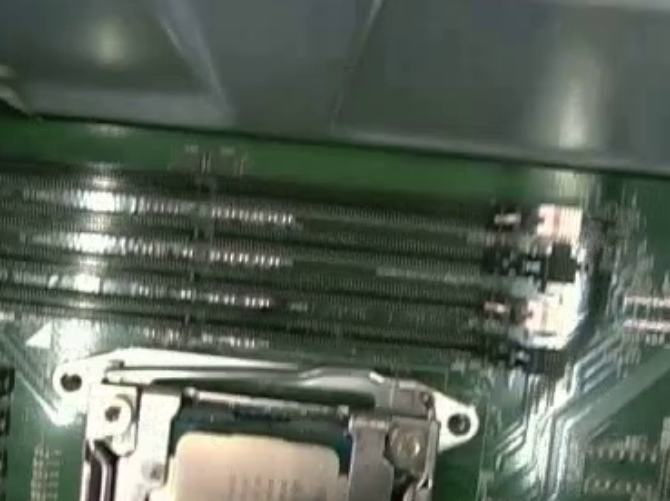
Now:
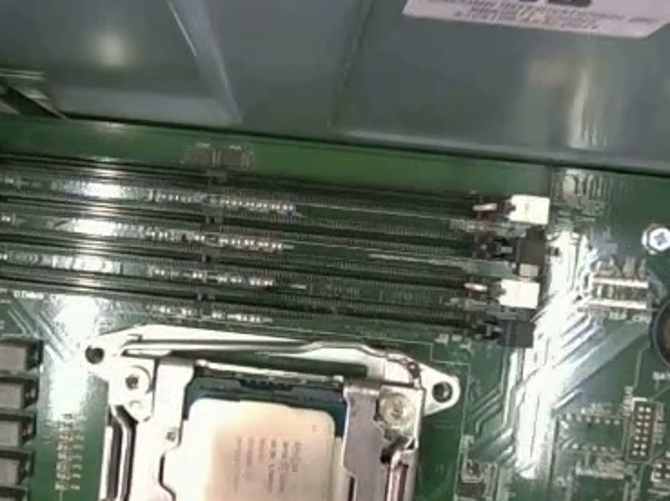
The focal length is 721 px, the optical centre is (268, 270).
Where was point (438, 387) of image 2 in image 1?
[454, 419]
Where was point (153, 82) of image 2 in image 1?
[132, 77]
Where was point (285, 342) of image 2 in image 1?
[284, 368]
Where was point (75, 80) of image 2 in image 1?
[47, 76]
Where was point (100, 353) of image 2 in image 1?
[77, 380]
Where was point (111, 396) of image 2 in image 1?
[89, 429]
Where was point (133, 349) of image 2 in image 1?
[114, 376]
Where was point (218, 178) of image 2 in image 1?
[209, 186]
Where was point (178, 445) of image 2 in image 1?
[164, 484]
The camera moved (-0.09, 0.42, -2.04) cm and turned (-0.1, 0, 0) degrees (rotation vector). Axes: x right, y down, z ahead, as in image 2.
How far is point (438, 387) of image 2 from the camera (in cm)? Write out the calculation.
Match in image 1: (454, 419)
Lens distortion: small
Corrected for the turn = (454, 419) rotated by (0.1, 0, 0) degrees = (454, 418)
Disparity in y = 418 - 387 = 31 px
Pixels from centre = 418 - 270 = 148 px
Depth = (focal length · move down - pixels from centre · move ahead) / disparity = (721 · 0.42 - 148 · (-2.04)) / 31 = (302.82 - (-301.92)) / 31 = 604.74 / 31 = 19.5 cm
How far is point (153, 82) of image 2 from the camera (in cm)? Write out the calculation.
Match in image 1: (132, 77)
Lens distortion: small
Corrected for the turn = (132, 77) rotated by (0.1, 0, 0) degrees = (132, 76)
Disparity in x = 132 - 153 = -21 px
Pixels from centre = 132 - 268 = -136 px
Depth = (focal length · move right - pixels from centre · move ahead) / disparity = (721 · (-0.09) - (-136) · (-2.04)) / (-21) = (-64.89 - 277.44) / (-21) = -342.33 / (-21) = 16.3 cm
